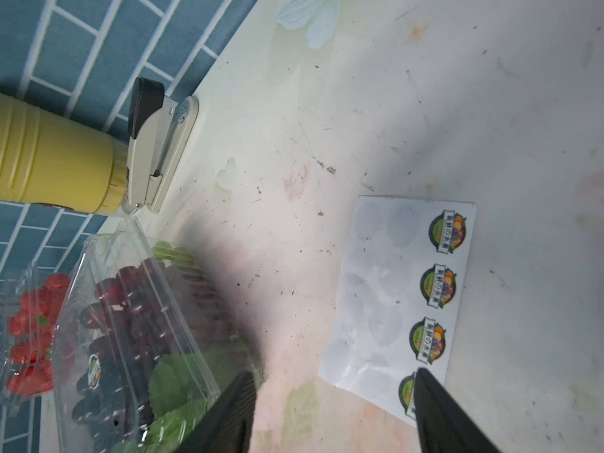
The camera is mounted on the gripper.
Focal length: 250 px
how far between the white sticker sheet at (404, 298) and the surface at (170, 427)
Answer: 0.158 m.
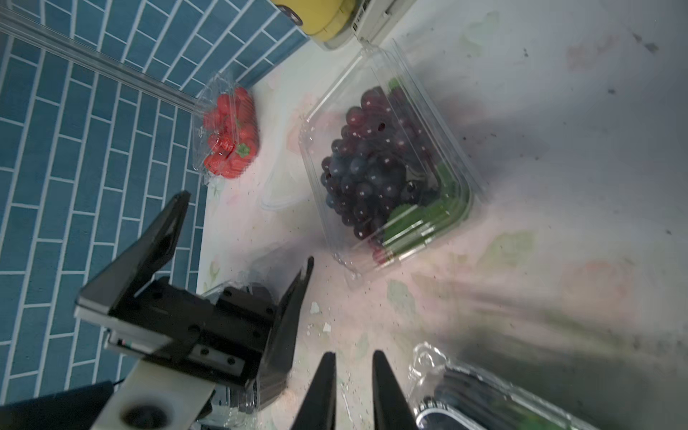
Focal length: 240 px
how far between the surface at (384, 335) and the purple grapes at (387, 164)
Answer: 0.188 m.
